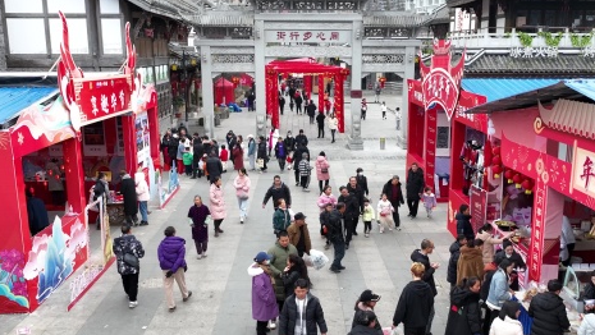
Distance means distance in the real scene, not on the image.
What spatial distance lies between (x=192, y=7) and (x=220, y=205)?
27.0 meters

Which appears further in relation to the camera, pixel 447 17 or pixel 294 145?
pixel 447 17

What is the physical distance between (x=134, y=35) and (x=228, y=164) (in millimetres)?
6823

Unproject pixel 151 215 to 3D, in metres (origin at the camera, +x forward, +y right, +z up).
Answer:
(16.38, -3.89, -1.29)

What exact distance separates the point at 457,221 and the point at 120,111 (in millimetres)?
8518

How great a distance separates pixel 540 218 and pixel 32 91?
9.66 metres

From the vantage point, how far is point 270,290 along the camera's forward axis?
856 centimetres

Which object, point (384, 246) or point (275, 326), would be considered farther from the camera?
point (384, 246)

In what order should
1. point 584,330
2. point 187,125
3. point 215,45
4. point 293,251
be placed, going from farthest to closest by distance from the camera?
1. point 187,125
2. point 215,45
3. point 293,251
4. point 584,330

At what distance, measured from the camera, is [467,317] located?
7.35 m

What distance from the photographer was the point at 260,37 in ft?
92.2

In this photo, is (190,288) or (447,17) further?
(447,17)

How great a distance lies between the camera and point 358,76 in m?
28.5

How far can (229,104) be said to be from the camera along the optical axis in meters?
45.0

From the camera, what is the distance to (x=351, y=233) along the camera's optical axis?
12659mm

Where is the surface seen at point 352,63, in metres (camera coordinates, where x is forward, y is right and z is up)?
(28.52, 2.57, 4.84)

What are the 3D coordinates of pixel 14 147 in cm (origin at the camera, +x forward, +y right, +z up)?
(972, -442, 30)

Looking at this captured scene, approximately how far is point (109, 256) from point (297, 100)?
30.5 meters

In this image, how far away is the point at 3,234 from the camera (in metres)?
9.76

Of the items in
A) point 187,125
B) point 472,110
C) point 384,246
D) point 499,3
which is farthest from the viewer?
point 187,125

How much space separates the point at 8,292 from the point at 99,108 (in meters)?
5.00

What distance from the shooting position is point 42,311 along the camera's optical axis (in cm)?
1016

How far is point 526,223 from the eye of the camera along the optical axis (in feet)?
38.9
